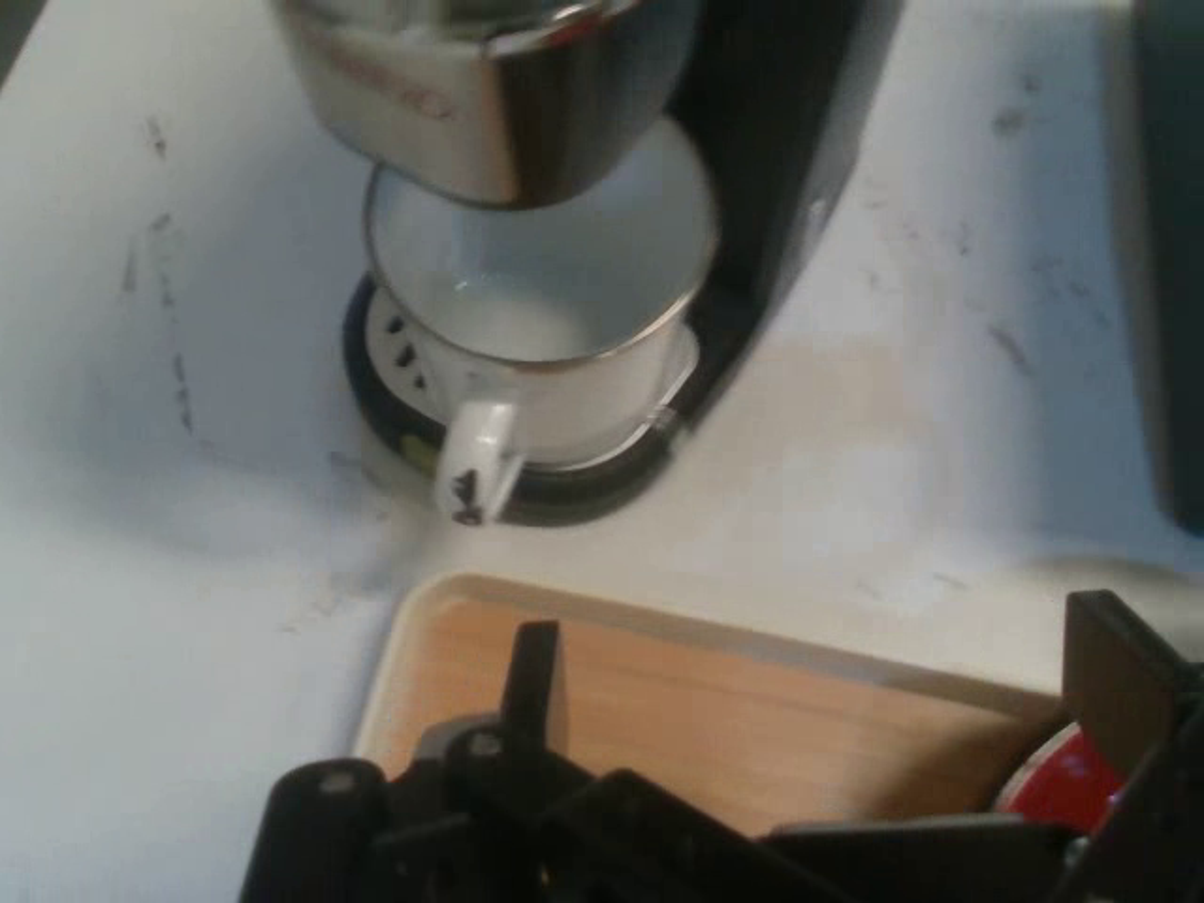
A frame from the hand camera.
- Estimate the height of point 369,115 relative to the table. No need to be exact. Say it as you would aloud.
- One hundred sixty-eight millimetres
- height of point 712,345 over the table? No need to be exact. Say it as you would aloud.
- Twenty-three millimetres
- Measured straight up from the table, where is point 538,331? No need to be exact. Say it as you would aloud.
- Twenty-eight millimetres
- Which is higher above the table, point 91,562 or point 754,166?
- Point 754,166
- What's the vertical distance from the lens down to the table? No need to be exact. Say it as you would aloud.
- Three hundred forty-two millimetres
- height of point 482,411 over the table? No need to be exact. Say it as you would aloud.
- Eighty-four millimetres
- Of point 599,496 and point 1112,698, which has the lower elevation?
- Point 599,496
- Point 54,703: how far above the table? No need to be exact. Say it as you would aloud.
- Zero millimetres
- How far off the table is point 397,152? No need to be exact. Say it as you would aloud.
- One hundred fifty-nine millimetres
